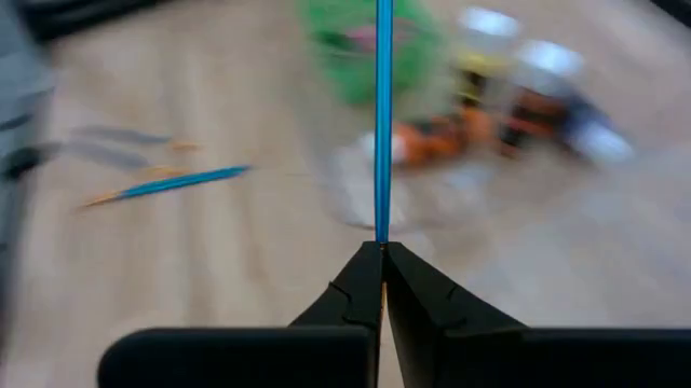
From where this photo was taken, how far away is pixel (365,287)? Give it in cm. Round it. 7 cm
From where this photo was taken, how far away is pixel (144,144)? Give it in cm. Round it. 39 cm
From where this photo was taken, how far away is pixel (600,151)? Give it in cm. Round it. 28 cm
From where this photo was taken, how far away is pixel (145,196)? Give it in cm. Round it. 36 cm
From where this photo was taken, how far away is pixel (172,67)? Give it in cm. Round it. 45 cm
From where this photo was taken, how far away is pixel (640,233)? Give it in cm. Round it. 27 cm
